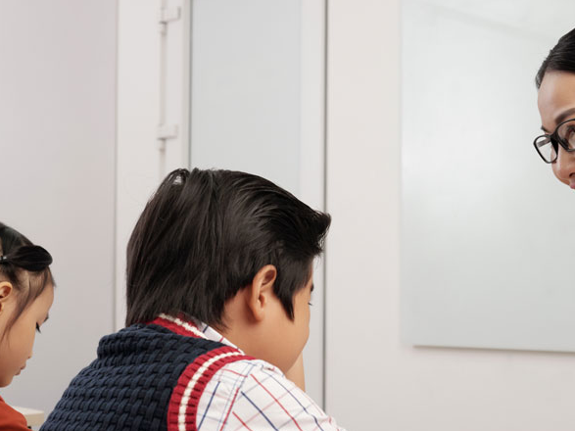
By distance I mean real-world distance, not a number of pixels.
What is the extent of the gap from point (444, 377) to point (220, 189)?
2.27m

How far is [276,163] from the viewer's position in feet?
13.3

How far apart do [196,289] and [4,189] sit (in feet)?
11.2

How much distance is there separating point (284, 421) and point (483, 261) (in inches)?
89.0

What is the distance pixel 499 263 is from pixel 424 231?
0.33 metres

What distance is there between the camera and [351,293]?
3664mm

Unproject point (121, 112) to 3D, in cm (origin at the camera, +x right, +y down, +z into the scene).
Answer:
(-78, -49, 475)

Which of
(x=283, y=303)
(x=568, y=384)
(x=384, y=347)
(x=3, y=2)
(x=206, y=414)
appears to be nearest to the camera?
(x=206, y=414)

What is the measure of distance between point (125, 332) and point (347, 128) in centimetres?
266

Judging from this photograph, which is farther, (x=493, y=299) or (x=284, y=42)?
(x=284, y=42)

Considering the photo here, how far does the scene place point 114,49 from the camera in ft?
15.7

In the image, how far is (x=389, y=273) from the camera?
3519mm

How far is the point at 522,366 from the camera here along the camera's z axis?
120 inches

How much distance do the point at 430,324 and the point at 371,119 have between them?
79 centimetres

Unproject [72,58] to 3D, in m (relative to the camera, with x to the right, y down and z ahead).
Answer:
(-0.99, -0.72, 4.65)

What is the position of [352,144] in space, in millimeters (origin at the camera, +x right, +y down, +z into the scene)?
(239, -262, 3686)

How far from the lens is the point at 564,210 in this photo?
9.71 ft

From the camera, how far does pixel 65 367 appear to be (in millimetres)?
4496

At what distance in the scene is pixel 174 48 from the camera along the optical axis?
4529 millimetres

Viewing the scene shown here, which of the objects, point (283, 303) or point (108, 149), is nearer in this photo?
point (283, 303)

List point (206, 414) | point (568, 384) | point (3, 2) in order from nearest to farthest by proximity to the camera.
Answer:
point (206, 414)
point (568, 384)
point (3, 2)

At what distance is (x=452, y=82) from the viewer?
331 cm

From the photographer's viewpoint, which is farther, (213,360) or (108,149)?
(108,149)
